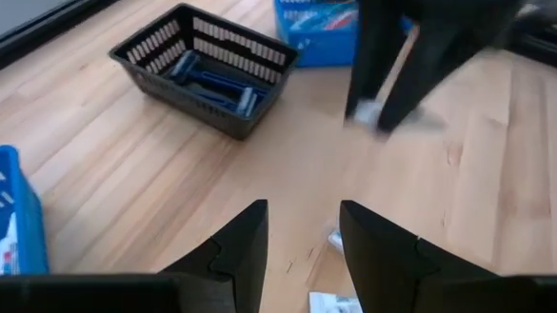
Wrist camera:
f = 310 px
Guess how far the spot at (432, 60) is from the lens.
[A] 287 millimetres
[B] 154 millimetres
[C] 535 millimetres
B
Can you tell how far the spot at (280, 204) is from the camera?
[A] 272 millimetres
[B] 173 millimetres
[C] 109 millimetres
A
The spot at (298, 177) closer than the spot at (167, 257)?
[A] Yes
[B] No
B
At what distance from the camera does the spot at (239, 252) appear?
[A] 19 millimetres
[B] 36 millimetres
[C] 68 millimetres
C
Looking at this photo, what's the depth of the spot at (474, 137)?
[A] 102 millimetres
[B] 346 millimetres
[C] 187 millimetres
B
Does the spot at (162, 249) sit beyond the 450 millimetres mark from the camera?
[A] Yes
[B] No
B
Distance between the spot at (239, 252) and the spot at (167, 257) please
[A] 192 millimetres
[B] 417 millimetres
A
